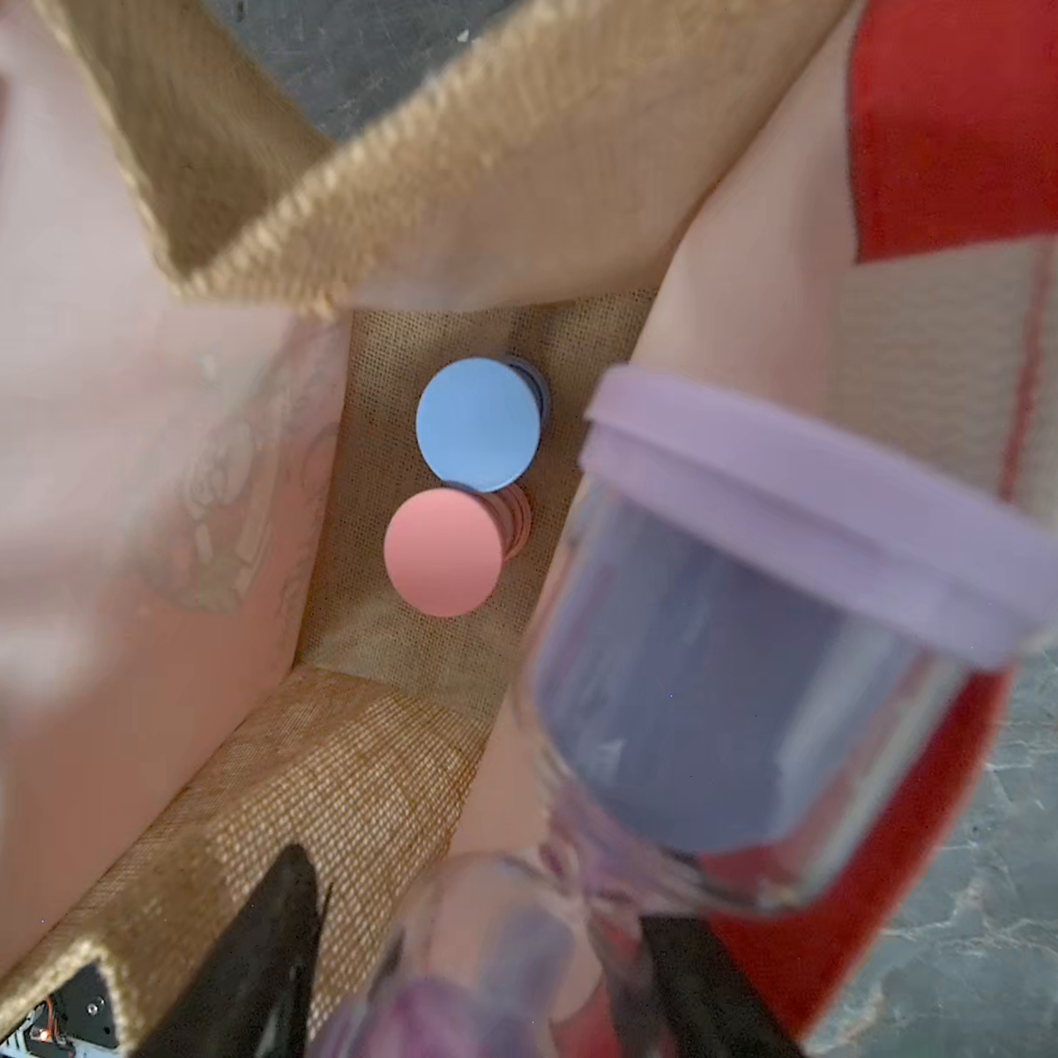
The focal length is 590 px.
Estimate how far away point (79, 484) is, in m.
0.150
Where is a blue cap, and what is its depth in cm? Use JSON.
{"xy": [496, 457], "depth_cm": 20.0}
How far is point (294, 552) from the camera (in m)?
0.273
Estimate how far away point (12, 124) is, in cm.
10.2
